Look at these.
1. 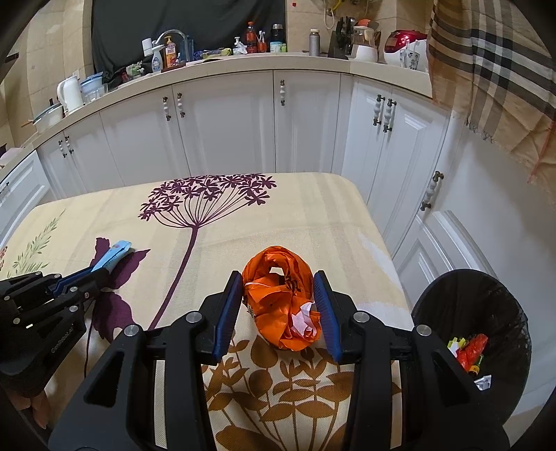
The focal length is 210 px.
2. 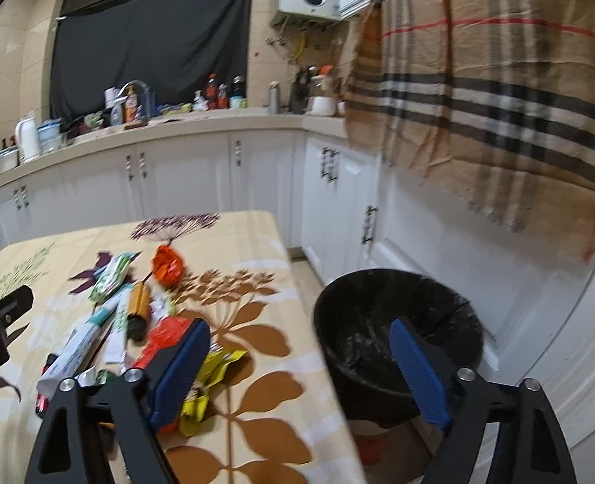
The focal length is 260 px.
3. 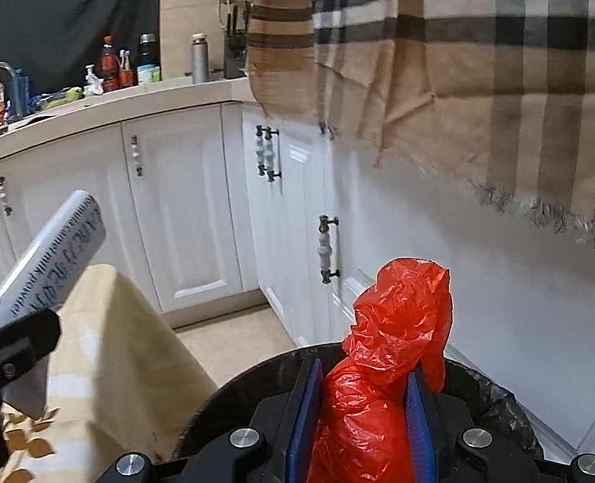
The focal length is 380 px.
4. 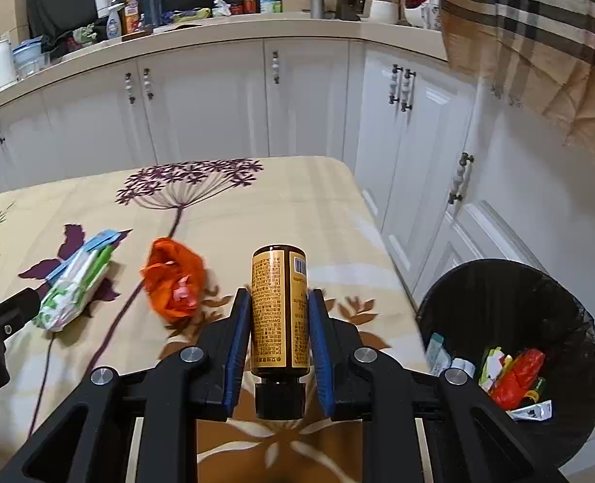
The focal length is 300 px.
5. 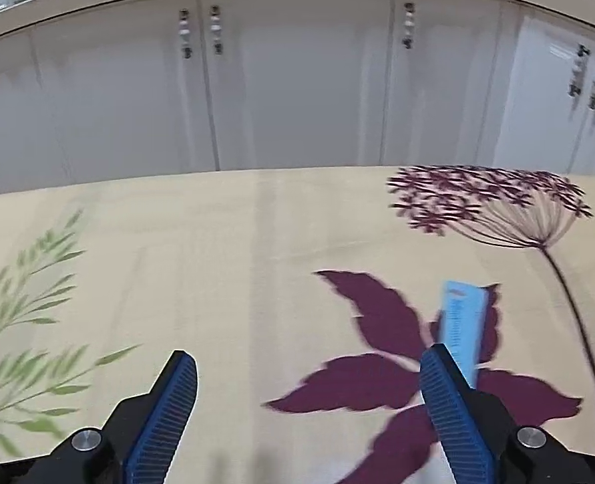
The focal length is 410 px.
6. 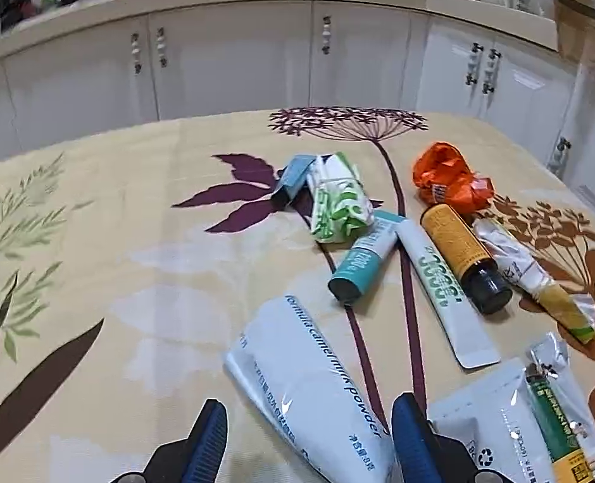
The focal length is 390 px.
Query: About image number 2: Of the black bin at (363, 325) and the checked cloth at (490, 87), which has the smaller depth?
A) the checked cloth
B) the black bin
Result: A) the checked cloth
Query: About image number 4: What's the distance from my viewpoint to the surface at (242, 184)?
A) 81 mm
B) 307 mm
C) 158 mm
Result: B) 307 mm
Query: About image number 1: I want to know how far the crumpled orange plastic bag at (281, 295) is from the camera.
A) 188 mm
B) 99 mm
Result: B) 99 mm
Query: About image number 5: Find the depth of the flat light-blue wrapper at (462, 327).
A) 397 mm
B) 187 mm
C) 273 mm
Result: B) 187 mm
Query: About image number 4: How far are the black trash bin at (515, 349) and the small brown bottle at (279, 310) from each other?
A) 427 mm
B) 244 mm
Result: A) 427 mm
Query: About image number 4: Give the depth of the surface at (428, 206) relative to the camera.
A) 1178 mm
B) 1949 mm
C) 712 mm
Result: C) 712 mm
